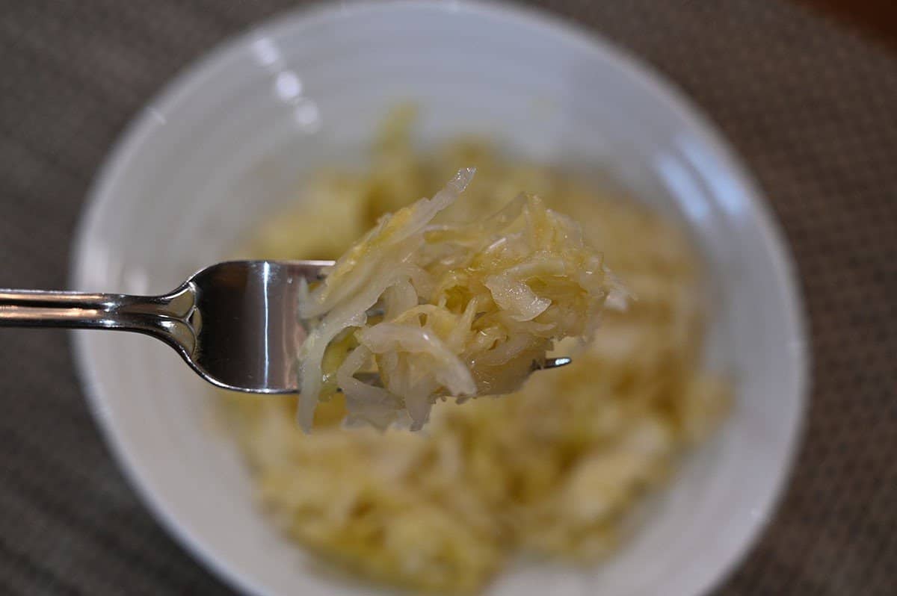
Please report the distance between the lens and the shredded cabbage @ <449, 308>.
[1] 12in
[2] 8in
[2] 8in
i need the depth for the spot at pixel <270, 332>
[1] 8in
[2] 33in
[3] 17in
[1] 8in
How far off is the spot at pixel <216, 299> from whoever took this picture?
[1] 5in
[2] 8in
[2] 8in
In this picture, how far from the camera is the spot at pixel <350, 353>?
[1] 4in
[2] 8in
[2] 8in
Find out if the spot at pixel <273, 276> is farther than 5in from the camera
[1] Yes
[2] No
[1] Yes
